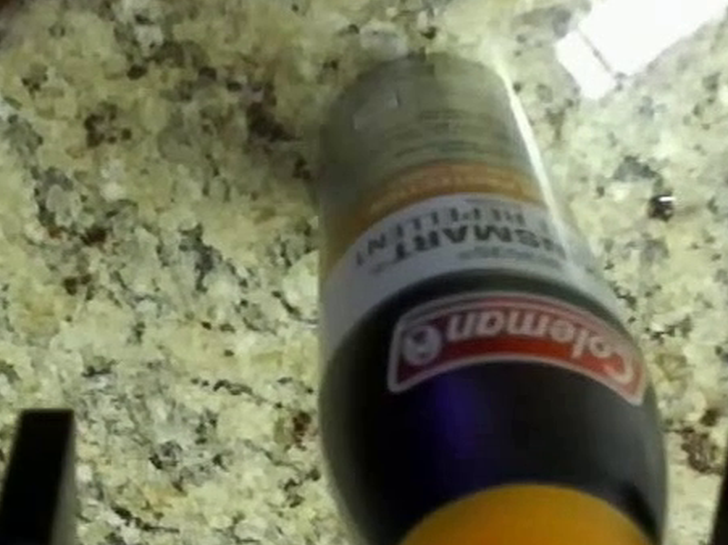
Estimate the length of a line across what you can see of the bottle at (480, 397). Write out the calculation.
Real span ~ 4.8 cm
Endpoints: (321, 419), (644, 375)
Apparent span = sqrt((644 - 321)**2 + (419 - 375)**2) = 326 px
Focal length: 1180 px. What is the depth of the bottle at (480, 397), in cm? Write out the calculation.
Depth = focal length * real span / apparent span = 1180 * 4.8 / 326 = 17.4 cm
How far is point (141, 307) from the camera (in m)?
0.34
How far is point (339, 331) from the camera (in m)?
0.20
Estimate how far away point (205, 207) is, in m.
0.32
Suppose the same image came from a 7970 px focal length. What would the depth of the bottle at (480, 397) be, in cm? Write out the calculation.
Depth = focal length * real span / apparent span = 7970 * 4.8 / 326 = 117.3 cm
